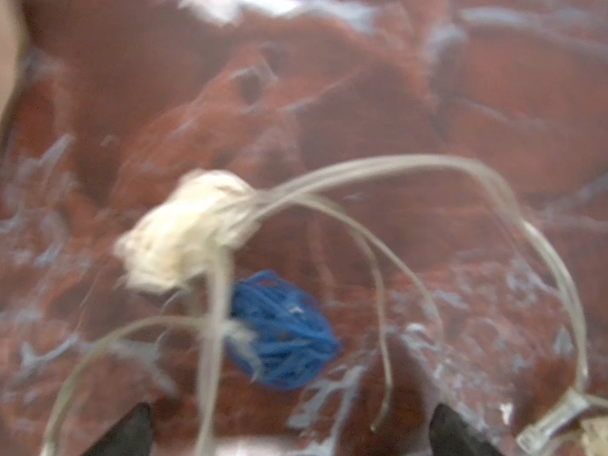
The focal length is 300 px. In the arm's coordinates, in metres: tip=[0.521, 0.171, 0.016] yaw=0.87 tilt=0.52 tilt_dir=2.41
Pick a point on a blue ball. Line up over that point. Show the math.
Blue ball: pixel (295, 345)
Going straight down, the gripper lands at: (291, 412)
Error right in the image ≈ 0.002 m
Error up in the image ≈ 0.021 m
Image right, in the arm's axes = (cos(yaw), sin(yaw)) = (cos(0.87), sin(0.87)) = (0.645, 0.764)
Image up, in the arm's axes = (-sin(yaw), cos(yaw)) = (-0.764, 0.645)
Move = error right * image right + error up * image up = 0.002 * (0.645, 0.764) + 0.021 * (-0.764, 0.645) = (-0.015, 0.015) m
Goal = tip + move = (0.521, 0.171) + (-0.015, 0.015) = (0.506, 0.186) m
Length of the move = sqrt((-0.015)^2 + 0.015^2) = 0.021 m
Lined up to begin with (within 0.02 m)? 0.021 >= 0.02, so no
